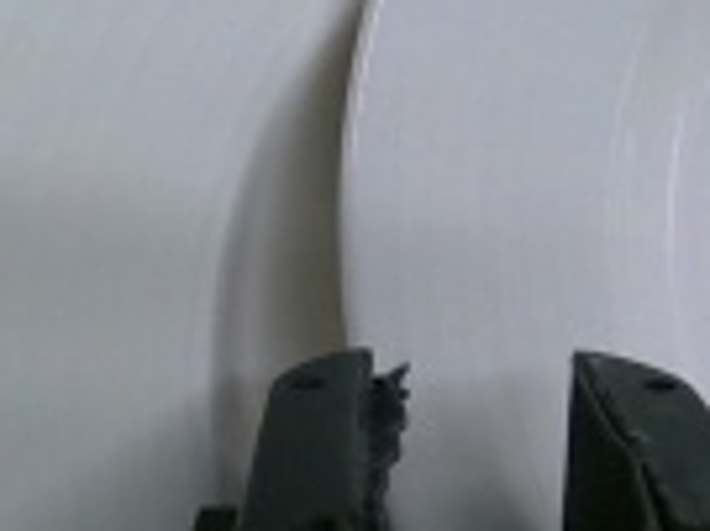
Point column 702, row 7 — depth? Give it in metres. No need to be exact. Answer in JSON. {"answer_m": 0.14}
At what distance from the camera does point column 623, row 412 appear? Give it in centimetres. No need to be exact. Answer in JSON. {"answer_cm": 9}
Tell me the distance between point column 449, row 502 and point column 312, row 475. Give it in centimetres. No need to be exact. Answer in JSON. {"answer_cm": 2}
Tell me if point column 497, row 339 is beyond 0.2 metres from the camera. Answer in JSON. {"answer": false}
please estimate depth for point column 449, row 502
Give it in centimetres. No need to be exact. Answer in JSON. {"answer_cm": 10}
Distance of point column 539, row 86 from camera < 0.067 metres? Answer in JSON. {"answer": false}
